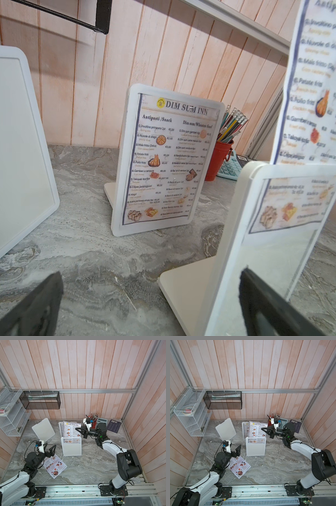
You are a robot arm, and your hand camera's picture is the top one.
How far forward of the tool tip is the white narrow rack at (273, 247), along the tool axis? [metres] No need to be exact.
0.06 meters

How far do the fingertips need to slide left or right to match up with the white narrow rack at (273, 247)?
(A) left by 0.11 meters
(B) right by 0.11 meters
B

